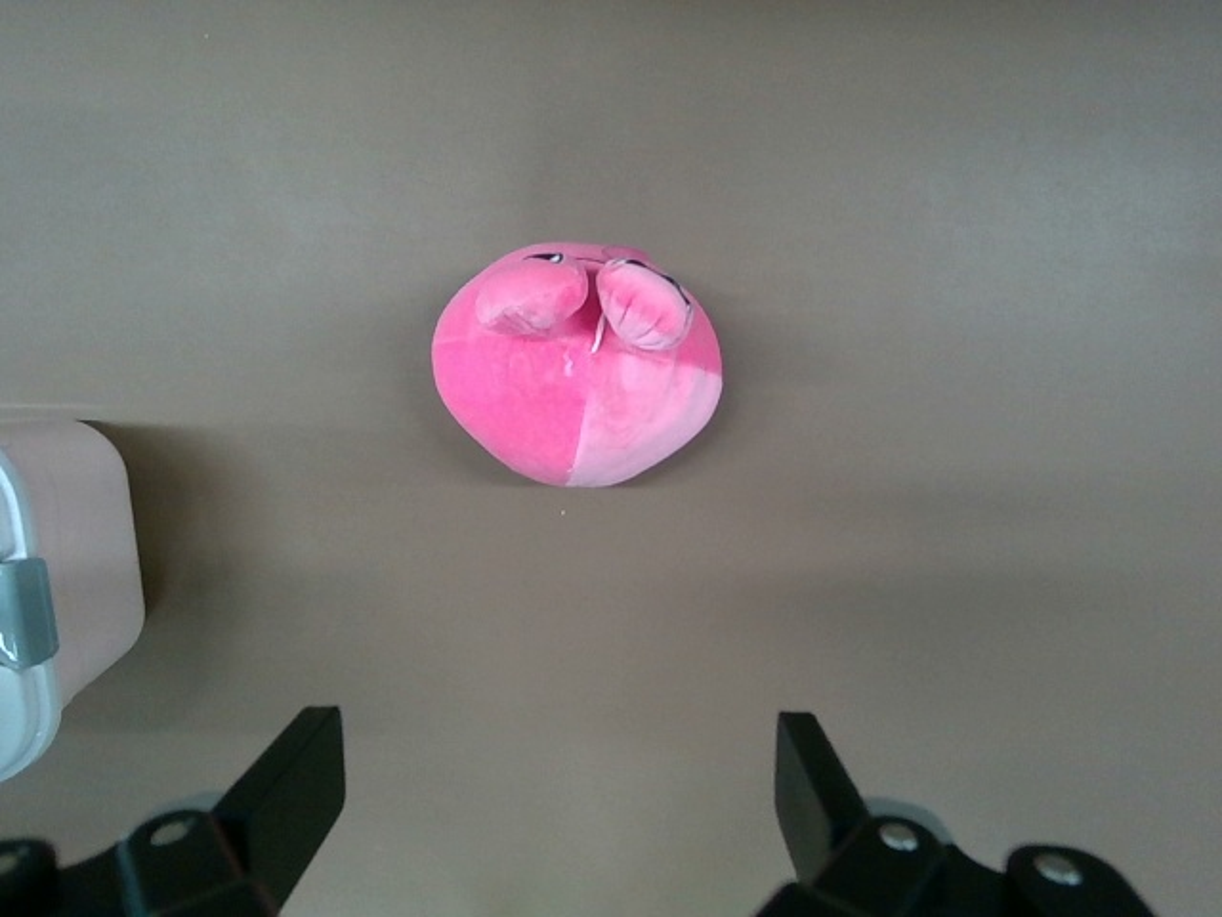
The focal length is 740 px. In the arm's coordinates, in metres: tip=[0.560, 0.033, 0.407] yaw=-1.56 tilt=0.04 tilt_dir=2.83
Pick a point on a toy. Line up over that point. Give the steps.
Toy: pixel (577, 363)
Going straight down, the gripper lands at: (600, 478)
Gap right in the picture ≈ -0.010 m
Gap up in the picture ≈ 0.073 m
Picture right, in the arm's axes = (cos(yaw), sin(yaw)) = (cos(-1.56), sin(-1.56)) = (0.011, -1.000)
Picture up, in the arm's axes = (-sin(yaw), cos(yaw)) = (1.000, 0.011)
Move = gap right × picture right + gap up × picture up = -0.010 × (0.011, -1.000) + 0.073 × (1.000, 0.011) = (0.073, 0.011) m
New position = tip + move = (0.560, 0.033) + (0.073, 0.011) = (0.633, 0.044) m
Length of the move = √(0.073² + 0.011²) = 0.074 m
Already lined up (within 0.02 m)? 0.074 ≥ 0.02, so no
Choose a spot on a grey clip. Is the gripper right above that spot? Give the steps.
Grey clip: pixel (21, 610)
Going straight down, the gripper lands at: (600, 478)
Gap right in the picture ≈ -0.335 m
Gap up in the picture ≈ -0.064 m
Picture right, in the arm's axes = (cos(yaw), sin(yaw)) = (cos(-1.56), sin(-1.56)) = (0.011, -1.000)
Picture up, in the arm's axes = (-sin(yaw), cos(yaw)) = (1.000, 0.011)
Move = gap right × picture right + gap up × picture up = -0.335 × (0.011, -1.000) + (-0.064) × (1.000, 0.011) = (-0.068, 0.334) m
New position = tip + move = (0.560, 0.033) + (-0.068, 0.334) = (0.492, 0.367) m
Length of the move = √((-0.068)² + 0.334²) = 0.341 m
Lined up (within 0.02 m)? 0.341 ≥ 0.02, so no
